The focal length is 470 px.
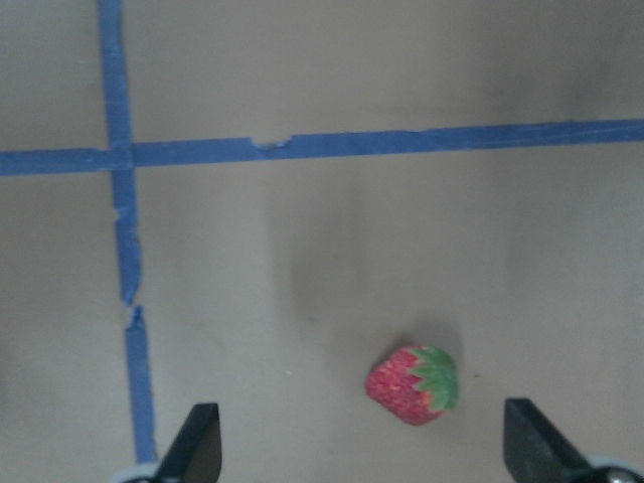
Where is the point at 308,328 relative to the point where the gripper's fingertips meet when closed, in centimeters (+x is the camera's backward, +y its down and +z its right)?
(-4.8, -2.0, -1.9)

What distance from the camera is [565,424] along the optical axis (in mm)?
222

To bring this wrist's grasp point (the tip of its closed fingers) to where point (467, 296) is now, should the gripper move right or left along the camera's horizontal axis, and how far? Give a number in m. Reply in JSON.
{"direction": "right", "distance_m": 0.053}

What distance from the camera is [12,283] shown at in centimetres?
19.6

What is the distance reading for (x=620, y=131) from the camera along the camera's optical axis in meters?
0.207

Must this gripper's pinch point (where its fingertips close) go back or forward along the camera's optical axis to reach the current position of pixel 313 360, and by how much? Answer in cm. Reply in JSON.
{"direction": "forward", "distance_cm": 5.0}

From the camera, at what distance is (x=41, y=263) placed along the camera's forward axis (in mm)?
196

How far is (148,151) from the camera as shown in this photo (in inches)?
7.65

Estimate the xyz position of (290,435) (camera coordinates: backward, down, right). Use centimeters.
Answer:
(-21.3, 8.8, -1.5)

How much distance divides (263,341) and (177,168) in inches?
3.28

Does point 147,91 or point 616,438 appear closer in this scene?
point 147,91

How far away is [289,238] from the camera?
0.665ft

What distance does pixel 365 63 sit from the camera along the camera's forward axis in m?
0.196

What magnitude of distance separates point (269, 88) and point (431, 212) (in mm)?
87

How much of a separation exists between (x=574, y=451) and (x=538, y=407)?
0.385 ft

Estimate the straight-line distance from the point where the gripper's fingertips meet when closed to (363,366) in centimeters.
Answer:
5.2

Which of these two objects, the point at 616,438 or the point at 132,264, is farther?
the point at 616,438

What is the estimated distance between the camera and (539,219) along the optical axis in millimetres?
209

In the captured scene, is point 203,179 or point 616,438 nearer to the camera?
point 203,179

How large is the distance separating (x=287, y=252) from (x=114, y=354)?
8.8cm

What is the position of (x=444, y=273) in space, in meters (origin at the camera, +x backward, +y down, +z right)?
(-0.209, 0.013, 0.054)

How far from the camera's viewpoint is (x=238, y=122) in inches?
7.70

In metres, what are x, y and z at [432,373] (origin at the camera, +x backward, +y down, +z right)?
(-0.187, 0.052, 0.043)

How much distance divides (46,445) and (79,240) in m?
0.093

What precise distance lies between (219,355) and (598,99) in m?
0.201
